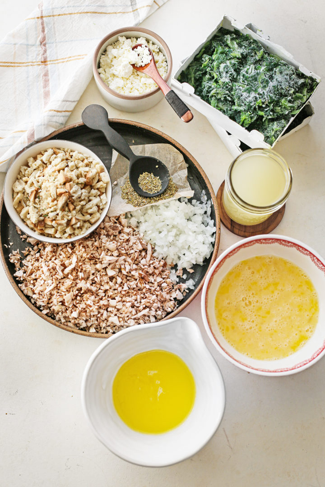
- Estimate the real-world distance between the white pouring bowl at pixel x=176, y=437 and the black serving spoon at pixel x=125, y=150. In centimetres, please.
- Taking depth into account, the white pouring bowl at pixel x=176, y=437 and the black serving spoon at pixel x=125, y=150 are 32.1 cm apart.
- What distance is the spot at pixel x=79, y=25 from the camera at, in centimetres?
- The spot at pixel x=79, y=25 is at a depth of 67.3 cm.
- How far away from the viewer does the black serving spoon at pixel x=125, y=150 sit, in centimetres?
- Measured from the camera, the black serving spoon at pixel x=125, y=150 is 63.7 cm away.
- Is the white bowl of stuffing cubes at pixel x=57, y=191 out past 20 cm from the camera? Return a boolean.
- True
